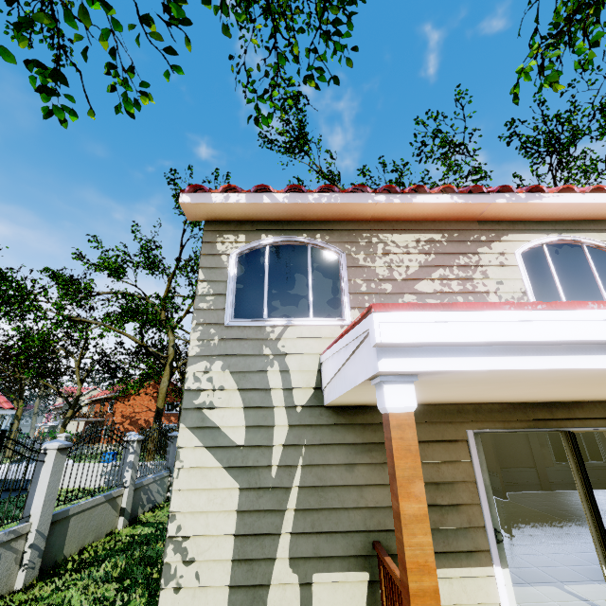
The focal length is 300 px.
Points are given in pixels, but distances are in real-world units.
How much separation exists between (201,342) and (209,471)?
1778 millimetres

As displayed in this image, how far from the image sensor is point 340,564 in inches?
145

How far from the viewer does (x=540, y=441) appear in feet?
35.2

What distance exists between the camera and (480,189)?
17.6 feet

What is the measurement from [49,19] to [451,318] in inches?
137

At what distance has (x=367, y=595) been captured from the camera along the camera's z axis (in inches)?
141

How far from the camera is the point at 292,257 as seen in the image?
5.31 meters

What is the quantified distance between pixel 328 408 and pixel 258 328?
1602 mm

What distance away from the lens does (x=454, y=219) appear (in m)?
5.59

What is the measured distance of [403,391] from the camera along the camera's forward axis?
1573 millimetres

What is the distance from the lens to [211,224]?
5.45 metres

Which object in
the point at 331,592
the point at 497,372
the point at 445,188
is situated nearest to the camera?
the point at 497,372

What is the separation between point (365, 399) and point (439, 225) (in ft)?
12.6

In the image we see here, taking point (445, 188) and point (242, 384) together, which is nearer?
point (242, 384)

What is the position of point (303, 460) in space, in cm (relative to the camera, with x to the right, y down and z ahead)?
(1, 212, 408)

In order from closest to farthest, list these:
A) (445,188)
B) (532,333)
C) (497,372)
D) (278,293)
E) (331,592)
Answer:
(532,333) < (497,372) < (331,592) < (278,293) < (445,188)

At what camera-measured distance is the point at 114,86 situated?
3.26 metres

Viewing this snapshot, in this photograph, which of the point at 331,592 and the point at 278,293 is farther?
the point at 278,293

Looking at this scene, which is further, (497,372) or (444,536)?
(444,536)

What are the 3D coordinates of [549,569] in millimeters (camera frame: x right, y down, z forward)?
(3972, 4292, 4879)

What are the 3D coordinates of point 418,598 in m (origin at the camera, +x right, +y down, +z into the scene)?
(0.49, 1.25, 1.28)

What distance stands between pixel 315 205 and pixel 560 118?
38.4ft

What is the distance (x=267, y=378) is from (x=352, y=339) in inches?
109
